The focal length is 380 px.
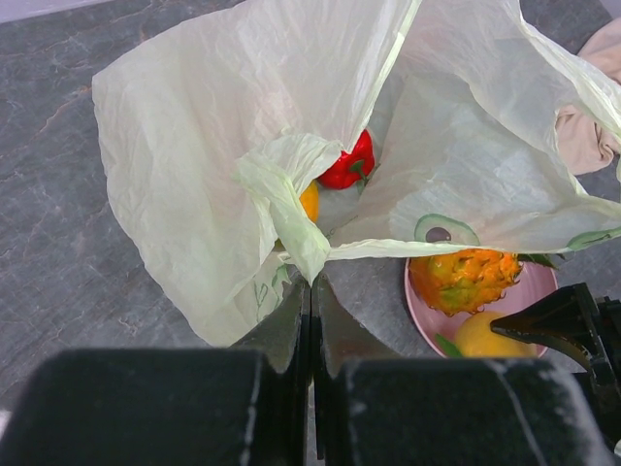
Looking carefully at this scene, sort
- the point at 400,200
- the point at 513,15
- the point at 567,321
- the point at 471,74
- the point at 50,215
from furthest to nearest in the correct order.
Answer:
the point at 50,215 → the point at 400,200 → the point at 471,74 → the point at 567,321 → the point at 513,15

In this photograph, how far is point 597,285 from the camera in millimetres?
505

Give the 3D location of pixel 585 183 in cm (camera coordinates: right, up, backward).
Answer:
(39.4, 7.4, -55.0)

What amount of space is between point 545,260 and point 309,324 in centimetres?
42.8

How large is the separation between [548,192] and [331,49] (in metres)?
0.216

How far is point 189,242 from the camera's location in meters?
0.268

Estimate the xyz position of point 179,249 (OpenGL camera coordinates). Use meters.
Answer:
(-0.097, -0.010, -0.269)

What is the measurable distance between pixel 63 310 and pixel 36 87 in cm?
26.1

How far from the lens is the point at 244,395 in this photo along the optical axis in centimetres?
3.2

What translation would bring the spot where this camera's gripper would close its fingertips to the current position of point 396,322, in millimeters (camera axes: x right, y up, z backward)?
(94, -83, -287)

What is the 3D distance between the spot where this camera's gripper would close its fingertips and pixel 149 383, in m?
0.119

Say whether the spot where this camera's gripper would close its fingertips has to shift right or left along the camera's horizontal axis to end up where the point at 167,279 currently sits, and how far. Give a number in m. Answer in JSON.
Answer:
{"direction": "left", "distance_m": 0.105}

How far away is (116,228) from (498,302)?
44.9cm

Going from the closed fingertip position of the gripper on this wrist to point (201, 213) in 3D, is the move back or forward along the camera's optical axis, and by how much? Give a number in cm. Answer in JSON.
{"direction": "forward", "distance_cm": 12.2}

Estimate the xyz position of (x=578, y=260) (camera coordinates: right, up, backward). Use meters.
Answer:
(0.356, -0.035, -0.510)

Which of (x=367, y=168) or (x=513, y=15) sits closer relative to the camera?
(x=513, y=15)

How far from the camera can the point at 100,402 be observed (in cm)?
3.1

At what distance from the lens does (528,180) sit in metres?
0.322

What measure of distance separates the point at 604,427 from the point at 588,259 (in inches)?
11.63

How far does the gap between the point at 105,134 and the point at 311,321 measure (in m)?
0.292

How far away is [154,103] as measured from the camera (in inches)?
11.49

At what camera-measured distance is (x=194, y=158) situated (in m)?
0.282

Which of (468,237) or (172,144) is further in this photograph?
(468,237)

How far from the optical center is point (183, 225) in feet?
0.893

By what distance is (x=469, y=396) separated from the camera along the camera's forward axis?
3.1 centimetres

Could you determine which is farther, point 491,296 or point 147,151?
point 491,296

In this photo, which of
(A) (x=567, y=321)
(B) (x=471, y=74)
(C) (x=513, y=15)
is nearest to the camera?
(C) (x=513, y=15)
